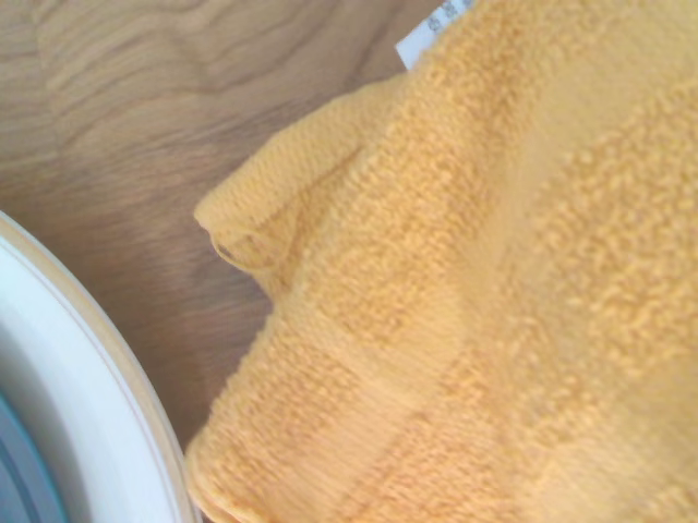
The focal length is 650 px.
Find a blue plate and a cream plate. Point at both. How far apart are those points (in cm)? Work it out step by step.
Blue plate: at (29, 500), depth ≈ 16.4 cm
Cream plate: at (79, 389), depth ≈ 16.6 cm
Offset in the image plane ≈ 3.0 cm
Depth offset = 16.6 - 16.4 = 0.2 cm
Total distance = √(offset in the image plane² + depth offset²) = √(3.0² + 0.2²) = 3.0 cm
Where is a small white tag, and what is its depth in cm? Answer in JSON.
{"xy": [406, 46], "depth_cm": 17.5}
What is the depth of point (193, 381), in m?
0.19
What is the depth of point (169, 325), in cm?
18.8
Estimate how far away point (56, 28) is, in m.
0.19
